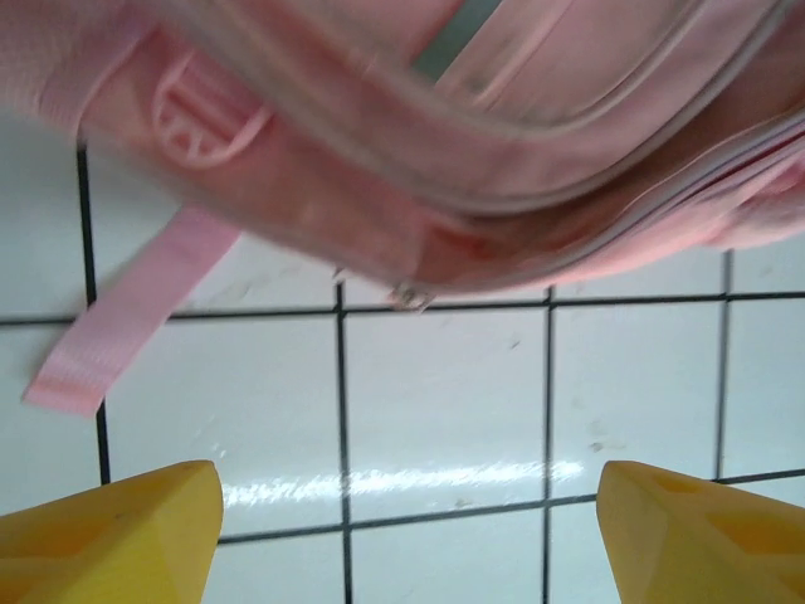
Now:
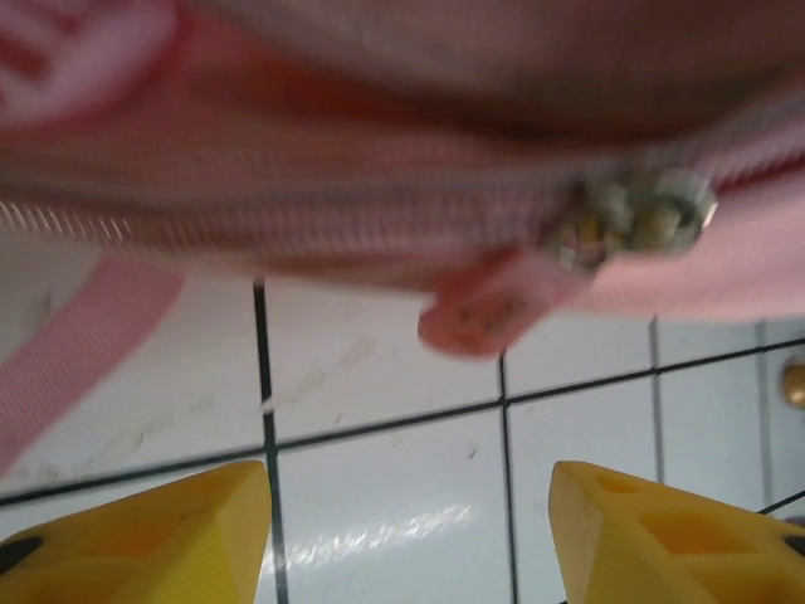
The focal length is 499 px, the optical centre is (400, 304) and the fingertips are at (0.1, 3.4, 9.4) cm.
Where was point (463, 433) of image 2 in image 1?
[506, 326]
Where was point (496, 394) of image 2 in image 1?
[541, 296]
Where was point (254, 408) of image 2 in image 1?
[329, 278]
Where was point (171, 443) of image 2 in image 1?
[267, 297]
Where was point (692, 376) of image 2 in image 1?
[772, 309]
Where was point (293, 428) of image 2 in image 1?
[360, 297]
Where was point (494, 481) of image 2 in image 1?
[535, 373]
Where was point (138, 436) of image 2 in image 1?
[245, 288]
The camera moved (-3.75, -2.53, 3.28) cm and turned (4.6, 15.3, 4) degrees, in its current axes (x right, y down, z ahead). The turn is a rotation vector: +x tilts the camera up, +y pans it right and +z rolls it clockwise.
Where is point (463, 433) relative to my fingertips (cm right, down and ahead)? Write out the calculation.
Same point in image 1: (506, 326)
Lens distortion: small
With the camera's turn undone = (506, 326) rotated by (-4.6, -15.3, -4) degrees = (374, 363)
Shift in x = 374 - 463 = -89 px
Pixels from centre = 374 - 400 = -26 px
Depth = (focal length * move right - pixels from centre * move ahead) / shift = (499 * (-3.75) - (-26) * 3.28) / (-89) = (-1871.25 - (-85.28)) / (-89) = -1785.97 / (-89) = 20.1 cm
Right of the camera = (x - centre x) * depth / focal length = (463 - 400) * 20.1 / 499 = 2.5 cm
Down from the camera = (y - centre y) * depth / focal length = (433 - 304) * 20.1 / 499 = 5.2 cm
Offset = (right, down, depth) - fingertips = (2.5, 5.2, 20.1) - (0.1, 3.4, 9.4) = (2.4, 1.8, 10.7) cm
Is that point where the fingertips would close? no
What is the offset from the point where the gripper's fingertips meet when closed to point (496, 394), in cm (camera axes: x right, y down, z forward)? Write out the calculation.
Same point in image 1: (541, 296)
Lens distortion: small
With the camera's turn undone = (541, 296) rotated by (-4.6, -15.3, -4) degrees = (405, 331)
Shift in x = 405 - 496 = -91 px
Pixels from centre = 405 - 400 = 5 px
Depth = (focal length * move right - pixels from centre * move ahead) / shift = (499 * (-3.75) - 5 * 3.28) / (-91) = (-1871.25 - 16.4) / (-91) = -1887.65 / (-91) = 20.7 cm
Right of the camera = (x - centre x) * depth / focal length = (496 - 400) * 20.7 / 499 = 4.0 cm
Down from the camera = (y - centre y) * depth / focal length = (394 - 304) * 20.7 / 499 = 3.7 cm
Offset = (right, down, depth) - fingertips = (4.0, 3.7, 20.7) - (0.1, 3.4, 9.4) = (3.9, 0.3, 11.3) cm
Is that point where the fingertips would close? no
